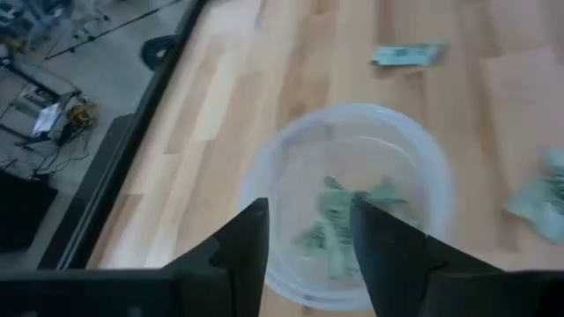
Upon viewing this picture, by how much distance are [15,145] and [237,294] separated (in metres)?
3.51

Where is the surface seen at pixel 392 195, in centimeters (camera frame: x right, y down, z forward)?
(5.8, 1.8, 15.2)

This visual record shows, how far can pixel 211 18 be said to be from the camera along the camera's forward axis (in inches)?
19.29

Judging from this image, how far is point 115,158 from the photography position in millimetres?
379

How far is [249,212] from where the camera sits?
9.1cm

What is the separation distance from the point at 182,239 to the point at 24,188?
2474mm

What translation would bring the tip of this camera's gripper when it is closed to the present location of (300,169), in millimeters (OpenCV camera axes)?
(-1, -14, 54)

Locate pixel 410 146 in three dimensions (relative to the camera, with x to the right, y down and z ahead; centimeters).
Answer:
(6.0, -0.7, 13.7)

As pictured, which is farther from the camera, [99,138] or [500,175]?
[99,138]

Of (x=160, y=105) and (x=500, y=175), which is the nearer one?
(x=500, y=175)

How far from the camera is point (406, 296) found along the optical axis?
0.07 m

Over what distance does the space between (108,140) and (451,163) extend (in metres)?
2.49

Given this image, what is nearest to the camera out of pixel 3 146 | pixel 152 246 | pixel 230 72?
pixel 152 246

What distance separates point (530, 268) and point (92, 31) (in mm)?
4620

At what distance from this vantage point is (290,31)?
37.0 cm

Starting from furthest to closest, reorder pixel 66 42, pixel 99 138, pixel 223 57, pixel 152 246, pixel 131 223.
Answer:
pixel 66 42
pixel 99 138
pixel 223 57
pixel 131 223
pixel 152 246

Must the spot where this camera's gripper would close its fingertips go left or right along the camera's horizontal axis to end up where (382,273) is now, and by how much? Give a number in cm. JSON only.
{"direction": "right", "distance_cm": 1.7}

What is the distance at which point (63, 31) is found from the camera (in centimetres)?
349.5

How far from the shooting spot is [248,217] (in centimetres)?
8.7

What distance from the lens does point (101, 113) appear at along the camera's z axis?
2508mm

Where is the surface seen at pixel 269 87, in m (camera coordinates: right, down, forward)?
(-0.018, -0.086, 0.334)

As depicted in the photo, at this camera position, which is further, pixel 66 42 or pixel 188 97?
pixel 66 42

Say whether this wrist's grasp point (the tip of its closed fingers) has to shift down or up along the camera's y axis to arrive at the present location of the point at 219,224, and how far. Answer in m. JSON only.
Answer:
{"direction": "down", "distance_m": 0.041}

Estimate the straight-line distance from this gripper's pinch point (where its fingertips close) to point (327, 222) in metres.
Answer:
0.06

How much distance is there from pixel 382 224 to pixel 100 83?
344.4cm

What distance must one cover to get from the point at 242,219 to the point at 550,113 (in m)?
0.23

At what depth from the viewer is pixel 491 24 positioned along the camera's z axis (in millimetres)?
243
